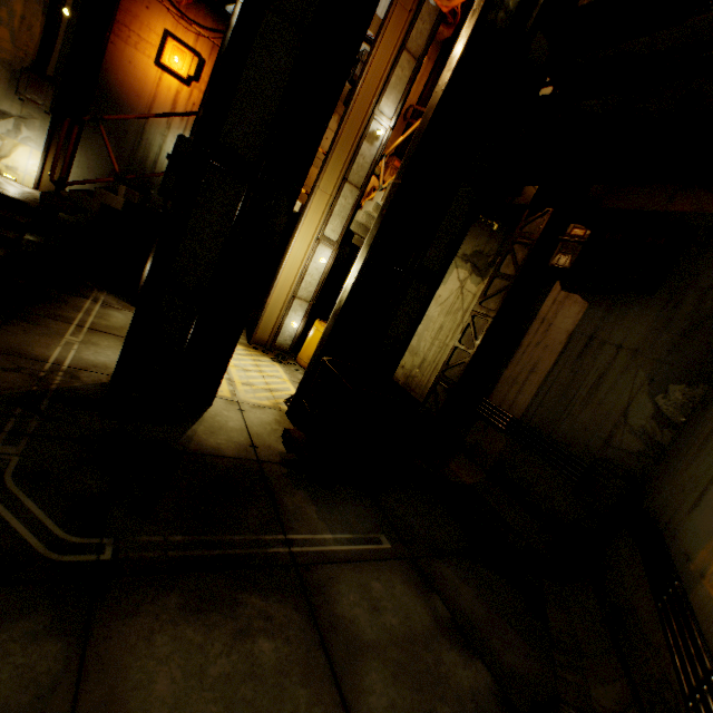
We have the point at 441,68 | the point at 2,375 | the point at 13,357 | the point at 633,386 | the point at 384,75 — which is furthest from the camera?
the point at 441,68

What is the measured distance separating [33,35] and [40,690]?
10882 mm

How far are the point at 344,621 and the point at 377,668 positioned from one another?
39 centimetres

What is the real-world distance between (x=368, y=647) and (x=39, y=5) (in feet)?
39.2

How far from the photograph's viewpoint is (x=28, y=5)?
697 cm

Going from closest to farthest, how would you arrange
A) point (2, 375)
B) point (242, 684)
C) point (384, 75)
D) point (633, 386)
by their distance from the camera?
point (242, 684) → point (2, 375) → point (633, 386) → point (384, 75)

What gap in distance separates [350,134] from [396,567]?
8374 millimetres

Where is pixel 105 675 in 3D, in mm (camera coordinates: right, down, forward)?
(-1362, 1730, 1933)

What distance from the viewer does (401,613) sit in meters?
3.23

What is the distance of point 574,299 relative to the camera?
6004 millimetres

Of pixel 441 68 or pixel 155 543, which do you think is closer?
pixel 155 543

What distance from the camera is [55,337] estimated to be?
194 inches

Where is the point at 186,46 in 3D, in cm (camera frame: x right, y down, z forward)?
(-391, -713, 820)

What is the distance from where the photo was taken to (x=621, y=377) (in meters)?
5.16

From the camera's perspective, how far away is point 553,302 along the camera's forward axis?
6285 millimetres

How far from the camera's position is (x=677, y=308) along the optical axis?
4.85 m

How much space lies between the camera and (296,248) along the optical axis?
8445 millimetres

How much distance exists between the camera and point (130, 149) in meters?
8.47

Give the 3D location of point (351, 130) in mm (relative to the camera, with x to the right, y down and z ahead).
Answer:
(-112, -5045, 7973)

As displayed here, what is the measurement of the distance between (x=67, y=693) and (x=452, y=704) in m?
2.50

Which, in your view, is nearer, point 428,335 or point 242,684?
point 242,684

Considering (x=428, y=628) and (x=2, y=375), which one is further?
(x=2, y=375)

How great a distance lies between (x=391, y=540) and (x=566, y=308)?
4.75 meters
